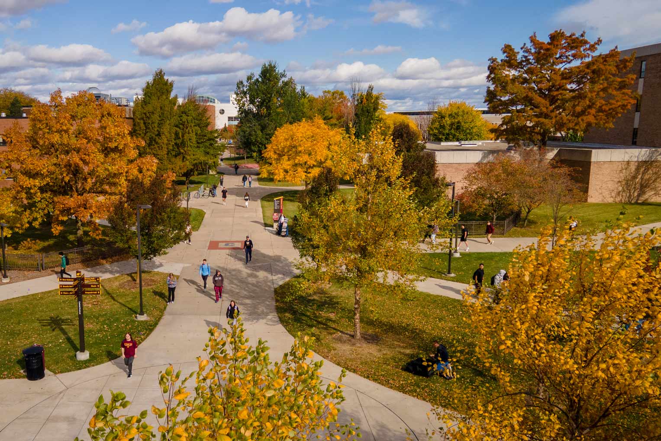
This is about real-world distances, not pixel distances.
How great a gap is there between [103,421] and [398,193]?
12.4m

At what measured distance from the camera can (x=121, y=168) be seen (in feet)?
84.7

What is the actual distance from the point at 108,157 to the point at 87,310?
10400mm

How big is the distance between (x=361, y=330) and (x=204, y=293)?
786 centimetres

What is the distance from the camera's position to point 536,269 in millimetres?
8836

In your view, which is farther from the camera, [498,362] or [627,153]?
[627,153]

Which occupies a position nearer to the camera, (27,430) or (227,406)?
(227,406)

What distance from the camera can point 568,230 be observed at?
907 centimetres

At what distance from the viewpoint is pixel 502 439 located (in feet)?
24.7

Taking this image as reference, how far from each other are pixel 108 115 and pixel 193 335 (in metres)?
16.0

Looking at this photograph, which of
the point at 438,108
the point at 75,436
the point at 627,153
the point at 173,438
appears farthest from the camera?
the point at 438,108

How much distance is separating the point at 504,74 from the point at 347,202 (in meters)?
28.0

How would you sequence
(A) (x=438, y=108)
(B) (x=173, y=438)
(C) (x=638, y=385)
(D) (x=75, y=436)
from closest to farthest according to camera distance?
(B) (x=173, y=438)
(C) (x=638, y=385)
(D) (x=75, y=436)
(A) (x=438, y=108)

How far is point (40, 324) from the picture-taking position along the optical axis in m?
17.9

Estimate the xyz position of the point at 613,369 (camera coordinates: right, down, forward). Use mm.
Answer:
(4122, 2171, 6867)

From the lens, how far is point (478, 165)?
35938mm

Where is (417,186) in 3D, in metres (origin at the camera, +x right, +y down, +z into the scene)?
(5.35, -2.12, 29.00)

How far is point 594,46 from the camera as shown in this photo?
122ft

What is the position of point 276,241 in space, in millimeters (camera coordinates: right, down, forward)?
(-3600, 1368, 31375)

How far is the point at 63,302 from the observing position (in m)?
20.2

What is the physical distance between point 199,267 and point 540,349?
66.7ft

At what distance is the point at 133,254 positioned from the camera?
2258 cm

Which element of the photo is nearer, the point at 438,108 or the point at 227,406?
the point at 227,406
